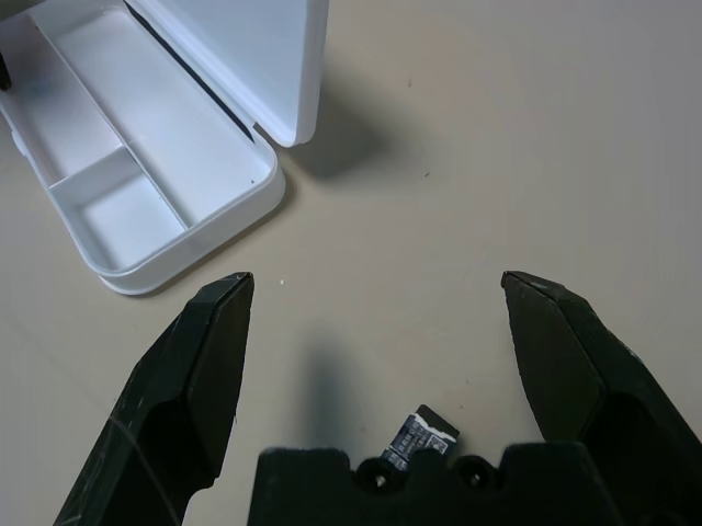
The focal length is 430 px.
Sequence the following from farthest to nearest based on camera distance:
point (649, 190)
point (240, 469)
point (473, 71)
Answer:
point (473, 71), point (649, 190), point (240, 469)

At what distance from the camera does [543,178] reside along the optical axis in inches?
7.16

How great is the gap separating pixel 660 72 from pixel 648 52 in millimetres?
15

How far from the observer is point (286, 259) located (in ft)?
0.580

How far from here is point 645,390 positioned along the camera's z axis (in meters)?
0.074

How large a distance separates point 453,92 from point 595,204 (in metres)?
0.085

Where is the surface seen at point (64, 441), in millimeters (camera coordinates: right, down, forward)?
(-98, 63, 151)

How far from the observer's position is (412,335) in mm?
157

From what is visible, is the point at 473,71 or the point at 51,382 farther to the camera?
the point at 473,71

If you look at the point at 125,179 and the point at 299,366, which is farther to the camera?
the point at 125,179

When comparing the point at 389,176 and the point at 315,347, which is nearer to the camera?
the point at 315,347

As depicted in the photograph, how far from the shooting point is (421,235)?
0.175m

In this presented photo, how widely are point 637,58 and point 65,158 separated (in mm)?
281

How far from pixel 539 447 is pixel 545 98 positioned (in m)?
0.188

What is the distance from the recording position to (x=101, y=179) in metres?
0.196

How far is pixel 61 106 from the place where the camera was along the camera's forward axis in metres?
0.222

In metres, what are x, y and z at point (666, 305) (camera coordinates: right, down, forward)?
(0.115, 0.015, 0.152)

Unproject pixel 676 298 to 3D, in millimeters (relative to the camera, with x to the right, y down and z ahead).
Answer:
(119, 13, 153)

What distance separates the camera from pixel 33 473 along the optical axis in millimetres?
147

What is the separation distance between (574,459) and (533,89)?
0.632ft

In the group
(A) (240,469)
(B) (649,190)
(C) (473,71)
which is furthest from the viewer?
(C) (473,71)

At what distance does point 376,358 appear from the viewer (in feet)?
0.507

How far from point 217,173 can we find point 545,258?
0.143 metres
